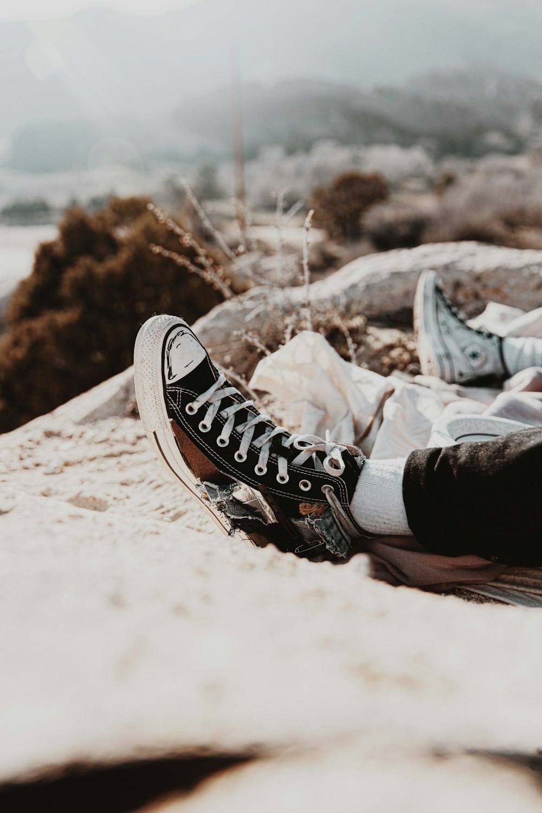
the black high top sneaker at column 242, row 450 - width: 12.2 centimetres
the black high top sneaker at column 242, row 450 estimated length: 33.2 centimetres
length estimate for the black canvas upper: 26.7 centimetres
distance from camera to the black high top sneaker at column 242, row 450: 71.3 centimetres
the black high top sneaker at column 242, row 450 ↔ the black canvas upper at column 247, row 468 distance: 2.1 centimetres
